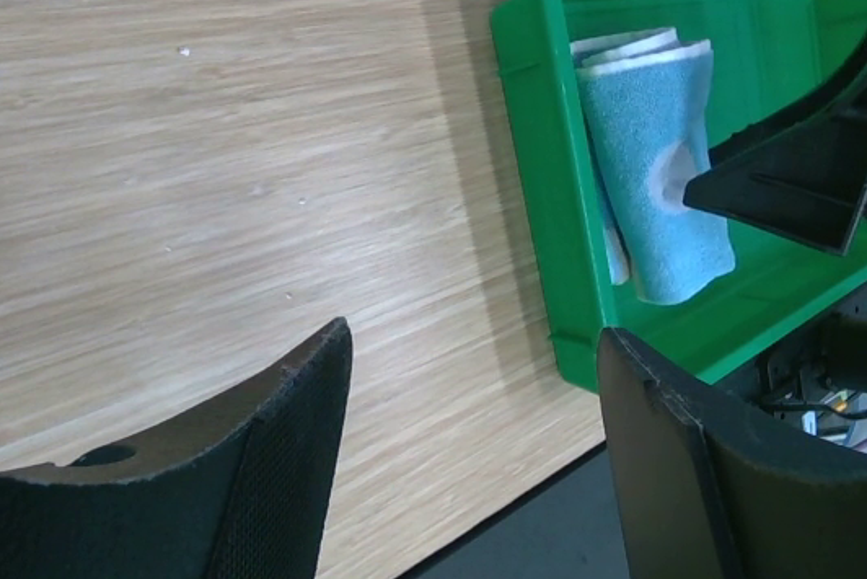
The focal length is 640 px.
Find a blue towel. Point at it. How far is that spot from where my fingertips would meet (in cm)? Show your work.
Where the fingertips would meet: pixel (479, 331), depth ≈ 14.9 cm
Blue towel: pixel (642, 101), depth ≈ 32.8 cm
Ahead = object depth - fingertip depth = 32.8 - 14.9 = 17.9 cm
Right of the fingertips ≈ 8.0 cm
Down from the fingertips ≈ -9.6 cm
Straight-line distance = √(ahead² + right² + down²) = √(17.9² + 8.0² + (-9.6)²) = 21.8 cm
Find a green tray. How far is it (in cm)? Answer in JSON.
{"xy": [783, 12], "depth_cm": 51.0}
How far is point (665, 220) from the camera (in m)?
0.341
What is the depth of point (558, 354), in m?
0.372
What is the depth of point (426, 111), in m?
0.324
